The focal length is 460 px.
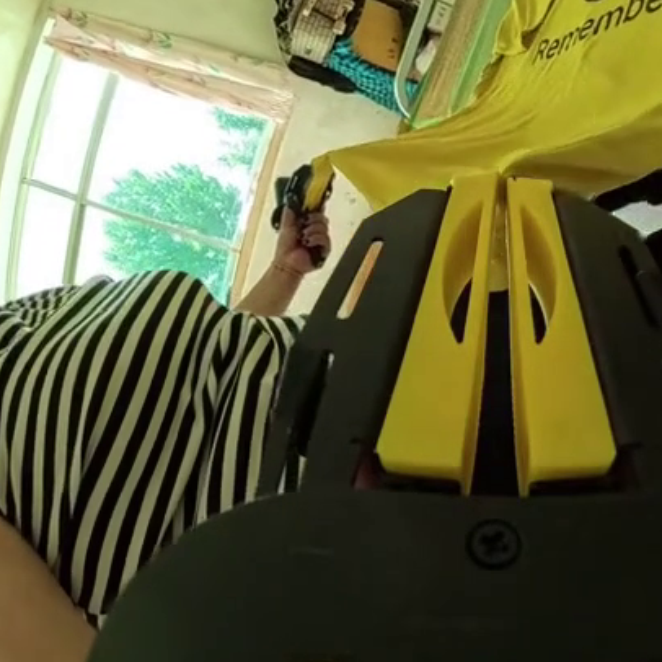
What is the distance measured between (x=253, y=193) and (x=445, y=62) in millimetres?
3213

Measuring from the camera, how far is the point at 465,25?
3.900 ft

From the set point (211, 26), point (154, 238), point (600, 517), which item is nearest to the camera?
point (600, 517)

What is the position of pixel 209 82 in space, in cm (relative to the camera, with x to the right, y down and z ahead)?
(-122.6, -208.5, 376.8)

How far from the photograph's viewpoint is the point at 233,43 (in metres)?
3.651

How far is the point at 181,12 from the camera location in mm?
3493

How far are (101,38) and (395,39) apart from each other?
2.737m

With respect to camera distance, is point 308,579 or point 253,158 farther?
point 253,158

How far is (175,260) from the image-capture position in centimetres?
459.3

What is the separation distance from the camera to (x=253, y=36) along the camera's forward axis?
11.908ft

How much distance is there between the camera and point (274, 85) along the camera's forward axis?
3.775 m

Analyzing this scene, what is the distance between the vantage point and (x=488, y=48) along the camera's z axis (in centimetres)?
98.3

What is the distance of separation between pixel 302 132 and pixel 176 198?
1.390 metres

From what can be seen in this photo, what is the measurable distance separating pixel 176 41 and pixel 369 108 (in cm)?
188.6

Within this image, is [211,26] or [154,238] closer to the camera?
[211,26]

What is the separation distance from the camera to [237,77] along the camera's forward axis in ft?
12.195

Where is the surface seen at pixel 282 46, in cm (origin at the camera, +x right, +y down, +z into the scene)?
(-50.8, -210.9, 315.3)

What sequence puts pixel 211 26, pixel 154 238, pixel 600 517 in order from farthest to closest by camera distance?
pixel 154 238 > pixel 211 26 > pixel 600 517

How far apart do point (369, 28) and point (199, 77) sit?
167.3 centimetres

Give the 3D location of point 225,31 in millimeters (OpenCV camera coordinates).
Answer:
(-1135, -2523, 3600)

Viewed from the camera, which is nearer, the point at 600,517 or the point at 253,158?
the point at 600,517

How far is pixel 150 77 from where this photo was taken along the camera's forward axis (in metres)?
3.737

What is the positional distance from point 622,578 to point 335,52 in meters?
3.668
